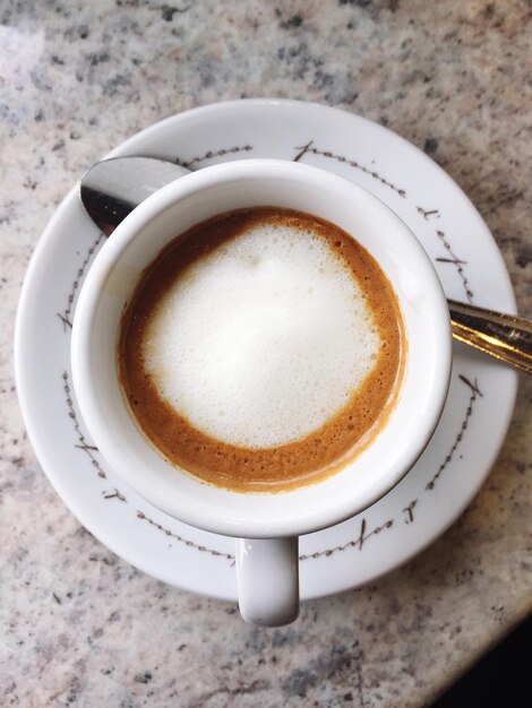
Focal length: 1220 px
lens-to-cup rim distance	25 centimetres
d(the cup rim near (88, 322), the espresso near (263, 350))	4 centimetres
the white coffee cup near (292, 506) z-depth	25 centimetres
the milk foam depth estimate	26 centimetres
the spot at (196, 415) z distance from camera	26 centimetres
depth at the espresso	26 centimetres
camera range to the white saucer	28 centimetres
